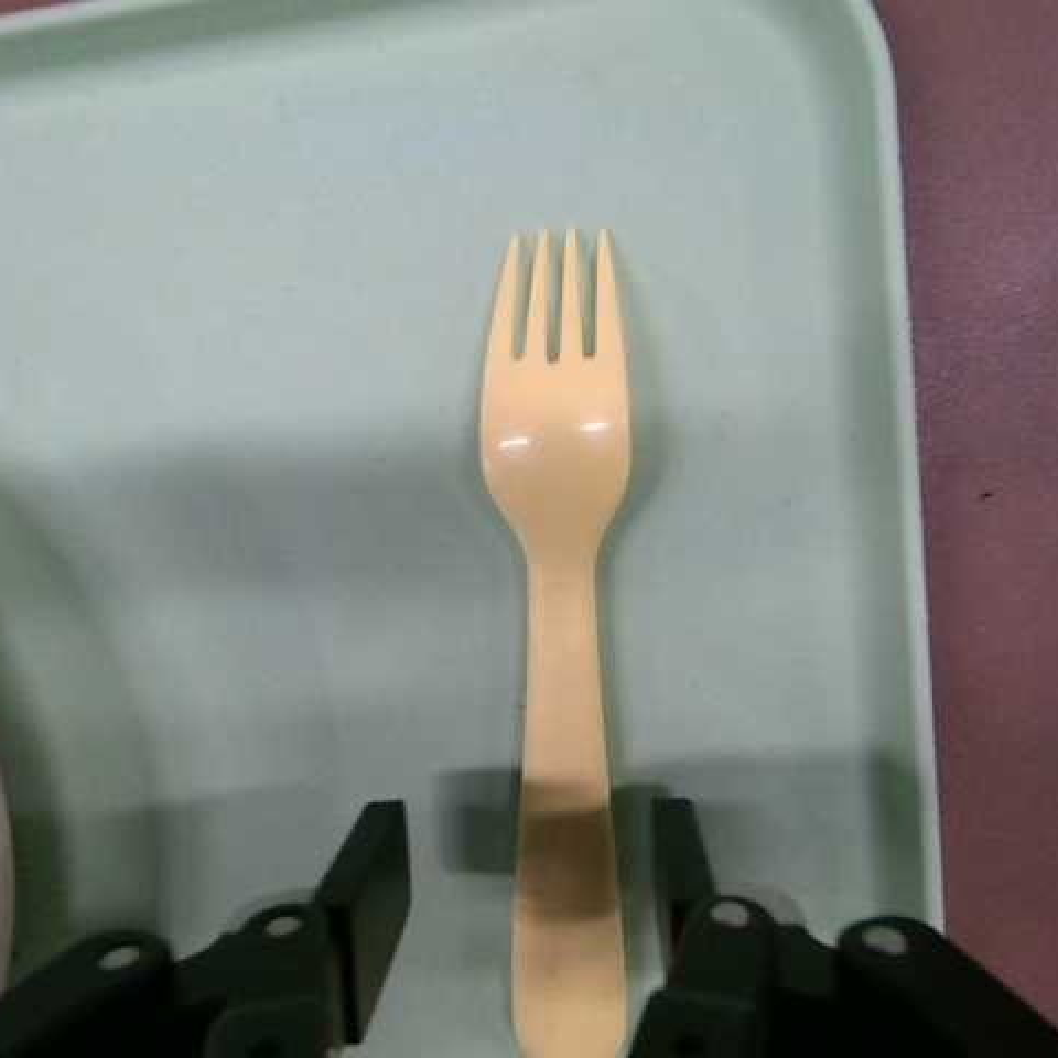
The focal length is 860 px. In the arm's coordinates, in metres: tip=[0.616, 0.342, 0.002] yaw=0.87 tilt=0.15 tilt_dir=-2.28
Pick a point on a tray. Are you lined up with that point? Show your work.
Tray: at (190, 241)
Going straight down, the gripper lands at: (529, 842)
Offset right in the image ~ -0.059 m
Offset up in the image ~ 0.114 m
Image right, in the arm's axes = (cos(yaw), sin(yaw)) = (cos(0.87), sin(0.87)) = (0.645, 0.764)
Image up, in the arm's axes = (-sin(yaw), cos(yaw)) = (-0.764, 0.645)
Move = offset right * image right + offset up * image up = -0.059 * (0.645, 0.764) + 0.114 * (-0.764, 0.645) = (-0.125, 0.028) m
Target = tip + move = (0.616, 0.342) + (-0.125, 0.028) = (0.491, 0.370) m
Length of the move = sqrt((-0.125)**2 + 0.028**2) = 0.128 m
Lined up (within 0.02 m)? 0.128 >= 0.02, so no
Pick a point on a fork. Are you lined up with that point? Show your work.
Fork: at (552, 413)
Going straight down, the gripper lands at: (529, 842)
Offset right in the image ~ 0.008 m
Offset up in the image ~ 0.081 m
Image right, in the arm's axes = (cos(yaw), sin(yaw)) = (cos(0.87), sin(0.87)) = (0.645, 0.764)
Image up, in the arm's axes = (-sin(yaw), cos(yaw)) = (-0.764, 0.645)
Move = offset right * image right + offset up * image up = 0.008 * (0.645, 0.764) + 0.081 * (-0.764, 0.645) = (-0.057, 0.058) m
Target = tip + move = (0.616, 0.342) + (-0.057, 0.058) = (0.559, 0.400) m
Length of the move = sqrt((-0.057)**2 + 0.058**2) = 0.081 m
Lined up (within 0.02 m)? 0.081 >= 0.02, so no
